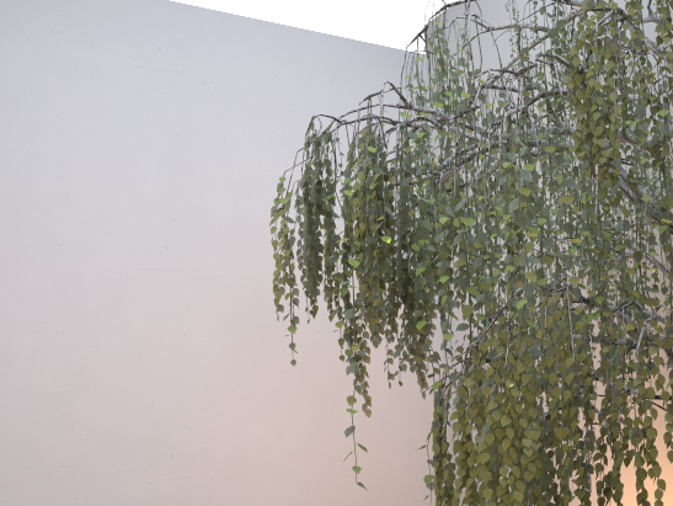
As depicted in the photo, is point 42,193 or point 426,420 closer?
point 42,193

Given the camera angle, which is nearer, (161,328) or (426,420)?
(161,328)

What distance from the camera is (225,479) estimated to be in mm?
4609

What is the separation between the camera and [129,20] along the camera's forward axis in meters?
4.89

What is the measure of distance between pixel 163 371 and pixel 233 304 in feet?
1.37

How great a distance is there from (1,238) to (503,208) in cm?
285

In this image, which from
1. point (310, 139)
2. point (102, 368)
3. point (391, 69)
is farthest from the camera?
point (391, 69)

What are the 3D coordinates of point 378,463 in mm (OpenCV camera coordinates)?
(194, 986, 4926)

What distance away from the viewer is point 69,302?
4515 mm

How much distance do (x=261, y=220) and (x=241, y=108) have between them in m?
0.52

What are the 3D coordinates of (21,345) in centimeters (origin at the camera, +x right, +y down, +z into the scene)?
(-116, 37, 440)

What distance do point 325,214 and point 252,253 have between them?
207cm

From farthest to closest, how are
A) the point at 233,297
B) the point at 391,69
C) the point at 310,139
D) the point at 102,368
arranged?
the point at 391,69 > the point at 233,297 > the point at 102,368 > the point at 310,139

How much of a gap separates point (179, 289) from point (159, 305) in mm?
107

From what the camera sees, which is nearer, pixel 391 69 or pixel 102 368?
pixel 102 368

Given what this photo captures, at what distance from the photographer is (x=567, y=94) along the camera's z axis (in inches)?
91.1

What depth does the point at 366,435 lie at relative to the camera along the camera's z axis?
4.93 metres

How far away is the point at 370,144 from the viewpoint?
2.72 metres

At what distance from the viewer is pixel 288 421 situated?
4.78 m

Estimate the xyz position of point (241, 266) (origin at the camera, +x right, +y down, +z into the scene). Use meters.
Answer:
(-0.41, 0.07, 4.86)

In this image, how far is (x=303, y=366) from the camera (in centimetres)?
488

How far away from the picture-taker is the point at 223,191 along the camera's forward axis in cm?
490

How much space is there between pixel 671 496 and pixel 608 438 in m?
1.79
